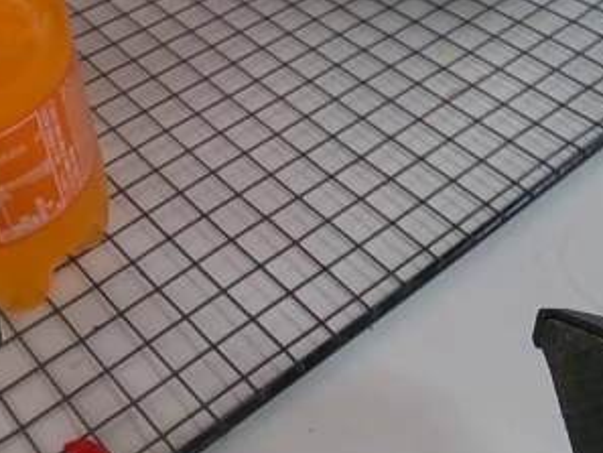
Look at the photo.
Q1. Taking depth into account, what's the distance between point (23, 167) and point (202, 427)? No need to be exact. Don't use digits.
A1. seventy-four millimetres

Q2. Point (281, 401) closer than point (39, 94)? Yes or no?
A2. no

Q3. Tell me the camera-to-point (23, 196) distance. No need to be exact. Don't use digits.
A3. one hundred eighty-one millimetres

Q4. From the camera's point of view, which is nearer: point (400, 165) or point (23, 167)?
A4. point (23, 167)

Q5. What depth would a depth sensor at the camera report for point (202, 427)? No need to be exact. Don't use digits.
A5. one hundred ninety millimetres

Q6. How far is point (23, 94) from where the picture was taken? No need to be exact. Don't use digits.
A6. one hundred sixty-six millimetres

